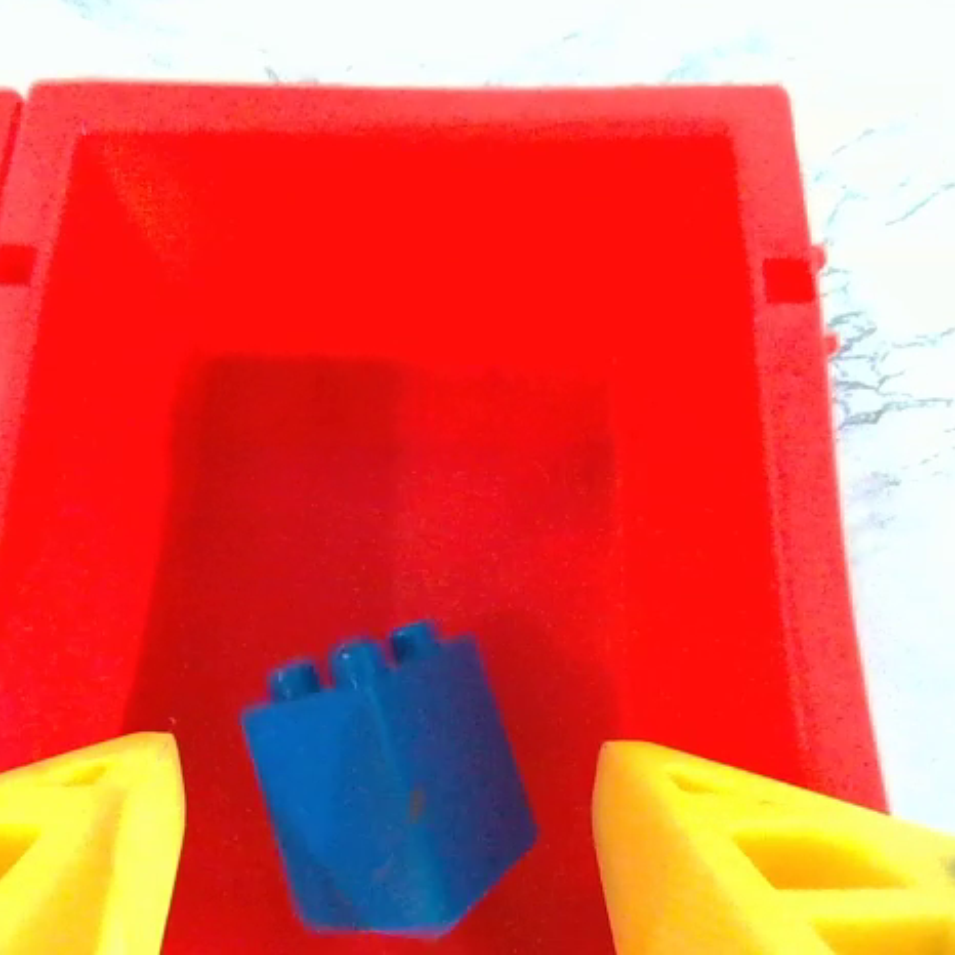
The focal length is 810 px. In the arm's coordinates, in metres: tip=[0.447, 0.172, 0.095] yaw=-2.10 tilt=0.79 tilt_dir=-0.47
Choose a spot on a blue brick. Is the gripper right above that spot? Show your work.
Blue brick: pixel (388, 790)
Going straight down, the gripper lands at: (403, 779)
Error right in the picture ≈ -0.003 m
Error up in the picture ≈ -0.002 m
Picture right, in the arm's axes = (cos(yaw), sin(yaw)) = (cos(-2.10), sin(-2.10)) = (-0.505, -0.863)
Picture up, in the arm's axes = (-sin(yaw), cos(yaw)) = (0.863, -0.505)
Move = error right × picture right + error up × picture up = -0.003 × (-0.505, -0.863) + (-0.002) × (0.863, -0.505) = (0.000, 0.004) m
New position = tip + move = (0.447, 0.172) + (0.000, 0.004) = (0.447, 0.176) m
Length of the move = √(0.000² + 0.004²) = 0.004 m
Lined up (within 0.02 m)? 0.004 < 0.02, so yes
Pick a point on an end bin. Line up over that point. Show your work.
End bin: pixel (408, 238)
Going straight down, the gripper lands at: (403, 779)
Error right in the picture ≈ 0.002 m
Error up in the picture ≈ 0.092 m
Picture right, in the arm's axes = (cos(yaw), sin(yaw)) = (cos(-2.10), sin(-2.10)) = (-0.505, -0.863)
Picture up, in the arm's axes = (-sin(yaw), cos(yaw)) = (0.863, -0.505)
Move = error right × picture right + error up × picture up = 0.002 × (-0.505, -0.863) + 0.092 × (0.863, -0.505) = (0.078, -0.048) m
New position = tip + move = (0.447, 0.172) + (0.078, -0.048) = (0.525, 0.124) m
Length of the move = √(0.078² + (-0.048)²) = 0.092 m
Lined up before moving (within 0.02 m)? 0.092 ≥ 0.02, so no
